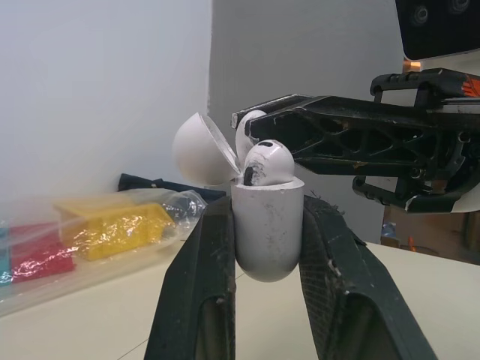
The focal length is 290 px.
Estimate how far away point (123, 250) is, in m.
0.43
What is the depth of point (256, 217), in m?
0.08
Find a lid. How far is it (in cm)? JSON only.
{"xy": [196, 150], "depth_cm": 8.6}
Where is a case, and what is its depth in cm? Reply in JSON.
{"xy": [267, 233], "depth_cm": 7.7}
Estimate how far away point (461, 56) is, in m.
0.12
